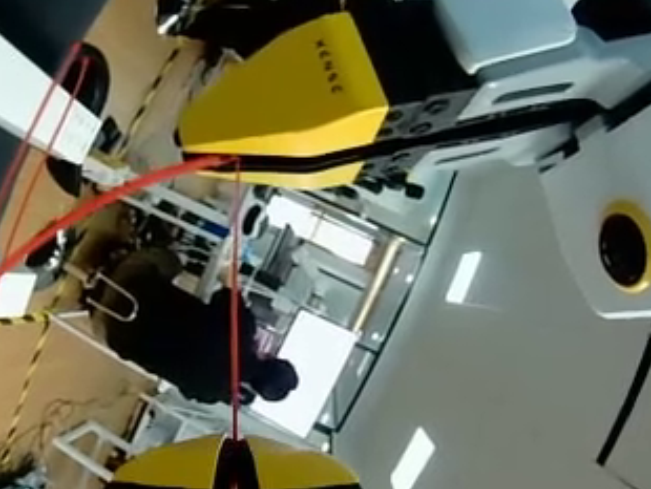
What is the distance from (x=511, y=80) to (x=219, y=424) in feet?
16.49

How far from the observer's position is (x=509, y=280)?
3643 mm

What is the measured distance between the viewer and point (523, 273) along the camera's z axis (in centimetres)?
338.2

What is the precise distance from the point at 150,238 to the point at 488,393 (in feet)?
8.72

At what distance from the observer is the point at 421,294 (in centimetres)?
628.7

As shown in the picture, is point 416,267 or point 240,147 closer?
point 240,147

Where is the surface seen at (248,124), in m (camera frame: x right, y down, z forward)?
(-0.016, -0.027, 0.095)

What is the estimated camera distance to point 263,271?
3.32 metres

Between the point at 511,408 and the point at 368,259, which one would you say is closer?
the point at 511,408

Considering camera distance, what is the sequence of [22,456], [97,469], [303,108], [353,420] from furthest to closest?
[353,420] → [97,469] → [22,456] → [303,108]

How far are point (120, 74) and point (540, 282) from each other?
3018 mm

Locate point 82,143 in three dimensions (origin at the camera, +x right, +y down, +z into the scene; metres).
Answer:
(-0.281, -0.122, 0.456)

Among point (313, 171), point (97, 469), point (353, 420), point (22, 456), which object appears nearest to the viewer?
point (313, 171)

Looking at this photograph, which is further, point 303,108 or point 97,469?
point 97,469

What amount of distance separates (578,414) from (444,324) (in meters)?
2.93

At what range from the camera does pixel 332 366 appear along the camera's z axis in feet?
7.38

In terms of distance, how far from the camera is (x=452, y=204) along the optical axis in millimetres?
6190

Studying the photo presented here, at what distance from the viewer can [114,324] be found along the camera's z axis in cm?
156.8

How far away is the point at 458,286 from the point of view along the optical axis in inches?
195.05

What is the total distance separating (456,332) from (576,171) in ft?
14.62

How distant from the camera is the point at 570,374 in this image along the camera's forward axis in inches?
84.12

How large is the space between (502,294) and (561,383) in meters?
1.49

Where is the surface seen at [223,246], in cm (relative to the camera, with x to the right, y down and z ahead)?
(-43.7, 0.9, 187.1)
